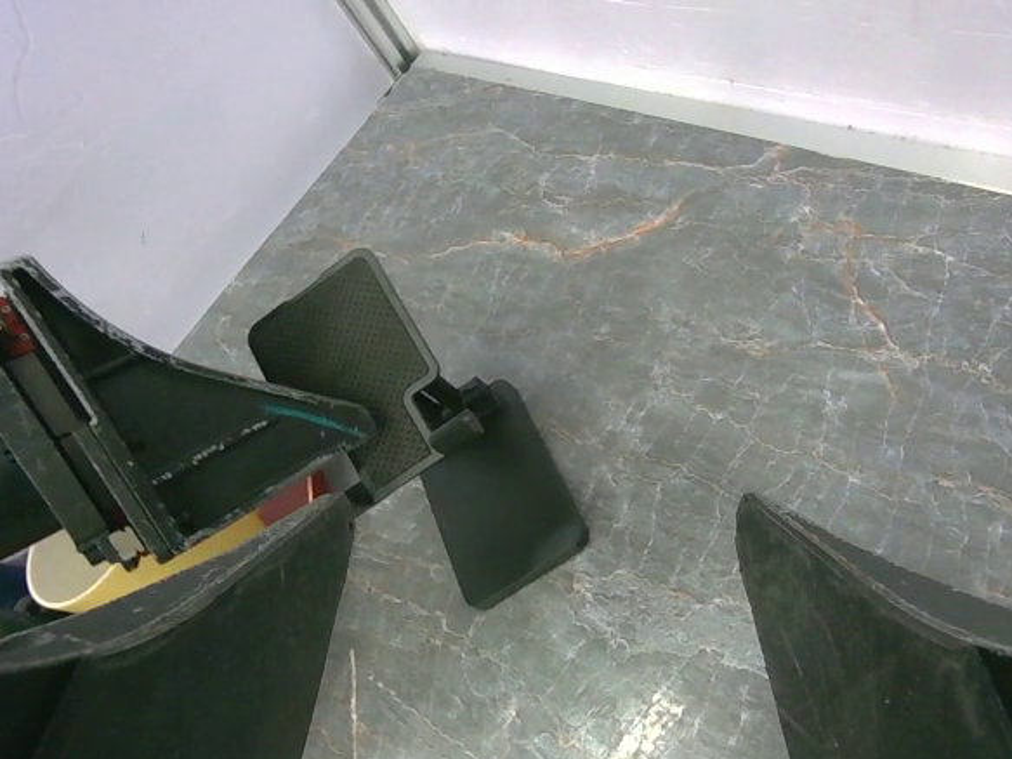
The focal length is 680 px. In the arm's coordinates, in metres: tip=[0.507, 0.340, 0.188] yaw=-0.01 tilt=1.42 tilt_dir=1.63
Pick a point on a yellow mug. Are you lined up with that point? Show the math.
Yellow mug: pixel (63, 582)
Spot straight below the gripper: (705, 661)
Offset right in the picture ≈ -0.282 m
Offset up in the picture ≈ 0.041 m
Picture right, in the arm's axes = (cos(yaw), sin(yaw)) = (cos(-0.01), sin(-0.01)) = (1.000, -0.010)
Picture up, in the arm's axes = (-sin(yaw), cos(yaw)) = (0.010, 1.000)
Move = offset right × picture right + offset up × picture up = -0.282 × (1.000, -0.010) + 0.041 × (0.010, 1.000) = (-0.282, 0.044) m
Target = tip + move = (0.507, 0.340) + (-0.282, 0.044) = (0.225, 0.384) m
Length of the move = √((-0.282)² + 0.044²) = 0.285 m
Lined up (within 0.02 m)? 0.285 ≥ 0.02, so no
